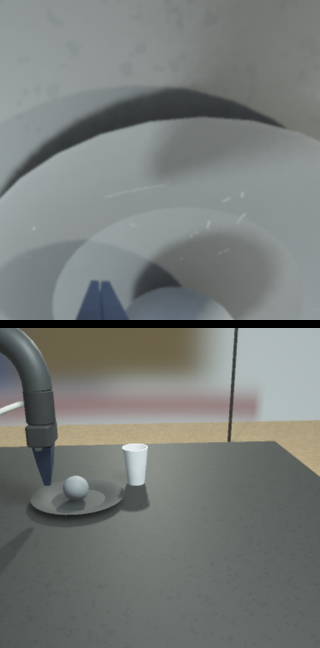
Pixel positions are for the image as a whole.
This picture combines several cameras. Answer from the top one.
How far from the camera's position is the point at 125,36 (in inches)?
7.58

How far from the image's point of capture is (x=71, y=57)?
193 millimetres

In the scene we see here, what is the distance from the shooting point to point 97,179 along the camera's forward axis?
0.672ft

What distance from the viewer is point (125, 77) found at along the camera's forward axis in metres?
0.20

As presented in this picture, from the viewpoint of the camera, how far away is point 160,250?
237 mm

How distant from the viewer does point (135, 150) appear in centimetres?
19.9
